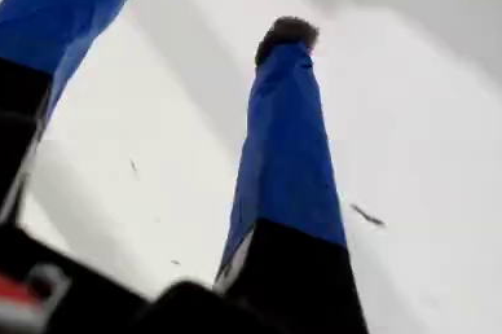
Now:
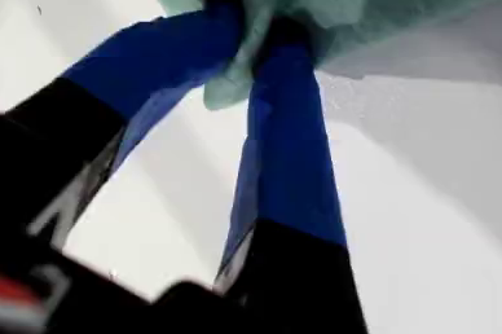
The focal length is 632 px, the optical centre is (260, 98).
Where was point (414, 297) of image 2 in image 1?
[437, 168]
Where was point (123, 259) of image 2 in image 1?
[168, 169]
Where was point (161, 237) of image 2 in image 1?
[206, 141]
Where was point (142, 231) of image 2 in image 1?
[189, 137]
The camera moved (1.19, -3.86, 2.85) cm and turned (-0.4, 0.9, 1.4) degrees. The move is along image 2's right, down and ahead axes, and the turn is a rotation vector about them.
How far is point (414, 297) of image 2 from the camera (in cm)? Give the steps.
Same point in image 1: (437, 168)
Lens distortion: small
Corrected for the turn = (437, 168) rotated by (0.4, -0.9, -1.4) degrees = (428, 159)
Shift in y = 159 − 297 = -138 px
Pixels from centre = 159 − 98 = 61 px
Depth = (focal length × move down − pixels from centre × move ahead) / shift = (632 × (-3.86) − 61 × 2.85) / (-138) = (-2439.52 − 173.85) / (-138) = -2613.37 / (-138) = 18.9 cm
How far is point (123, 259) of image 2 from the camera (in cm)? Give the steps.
Same point in image 1: (168, 169)
Lens distortion: small
Corrected for the turn = (168, 169) rotated by (0.4, -0.9, -1.4) degrees = (160, 167)
Shift in y = 167 − 259 = -92 px
Pixels from centre = 167 − 98 = 69 px
Depth = (focal length × move down − pixels from centre × move ahead) / shift = (632 × (-3.86) − 69 × 2.85) / (-92) = (-2439.52 − 196.65) / (-92) = -2636.17 / (-92) = 28.7 cm
